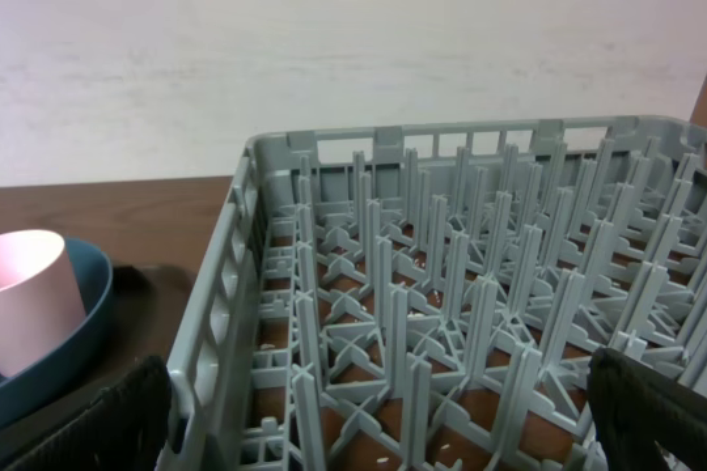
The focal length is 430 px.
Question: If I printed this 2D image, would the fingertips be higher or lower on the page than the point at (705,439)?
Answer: higher

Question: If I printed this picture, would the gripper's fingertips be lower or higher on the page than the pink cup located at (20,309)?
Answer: lower

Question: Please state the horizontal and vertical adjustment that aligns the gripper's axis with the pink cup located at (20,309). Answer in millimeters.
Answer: 211 left, 76 down

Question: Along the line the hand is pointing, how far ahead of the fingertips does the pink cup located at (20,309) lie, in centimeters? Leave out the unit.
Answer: 13.8

